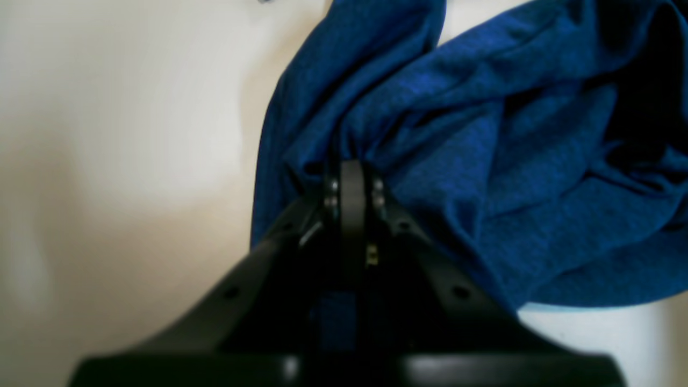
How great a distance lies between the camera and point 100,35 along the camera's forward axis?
0.15 meters

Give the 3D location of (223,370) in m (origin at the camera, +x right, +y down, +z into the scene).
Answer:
(-0.016, 0.022, 0.037)

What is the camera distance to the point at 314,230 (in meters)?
0.09

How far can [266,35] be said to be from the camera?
0.14 meters

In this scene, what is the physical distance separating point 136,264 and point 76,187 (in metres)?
0.05

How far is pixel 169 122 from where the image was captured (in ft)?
0.46

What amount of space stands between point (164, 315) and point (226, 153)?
0.08 metres

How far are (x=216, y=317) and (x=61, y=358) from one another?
13.0cm

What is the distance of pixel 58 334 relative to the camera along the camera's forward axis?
12.5 centimetres

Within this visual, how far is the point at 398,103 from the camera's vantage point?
127mm

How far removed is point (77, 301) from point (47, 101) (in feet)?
0.33

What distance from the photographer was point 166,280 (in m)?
0.13

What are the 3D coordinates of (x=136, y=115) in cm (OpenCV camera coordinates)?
(-10.3, -3.9, 14.1)

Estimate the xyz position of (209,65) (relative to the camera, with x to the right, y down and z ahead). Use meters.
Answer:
(-0.070, -0.065, 0.144)

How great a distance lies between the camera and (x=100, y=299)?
0.13 metres

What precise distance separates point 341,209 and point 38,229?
145 mm

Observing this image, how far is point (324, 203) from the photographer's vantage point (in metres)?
0.10

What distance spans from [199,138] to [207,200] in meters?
0.03
